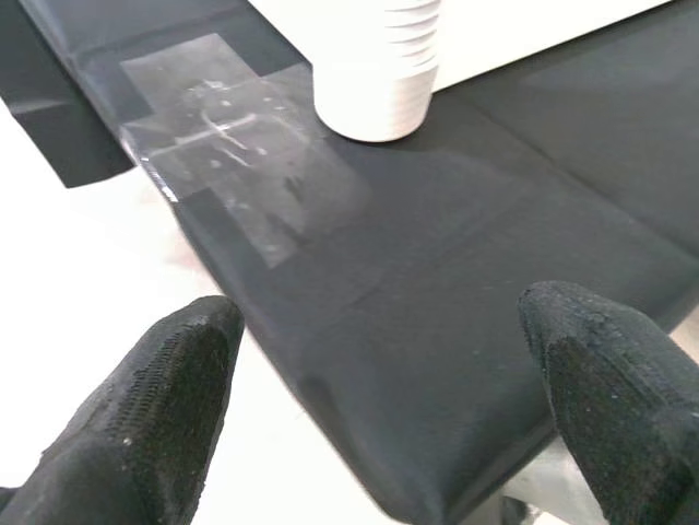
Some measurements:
What's the distance from my viewpoint to the spot at pixel x=154, y=133? Measure in inches.

11 inches

Quick sanity check: the spot at pixel x=206, y=165 more than 25 inches out from the camera? Reply YES or NO.

NO

What's the 3D distance the spot at pixel x=154, y=133 to the spot at pixel x=206, y=165? Measure in inches.

2 inches

distance camera the spot at pixel x=312, y=266
Measure in inches.

9 inches

What is the direct line distance between the spot at pixel x=193, y=212 and the spot at pixel x=575, y=304? Measure in inches.

8 inches

Estimate depth: the spot at pixel x=416, y=462. Measure in inches.

7 inches

How far is the spot at pixel x=193, y=212 from where the picture was taken? Measure in inches.

9 inches

Please give distance of the spot at pixel x=416, y=462 from the spot at pixel x=209, y=214. Measure in inches.

6 inches

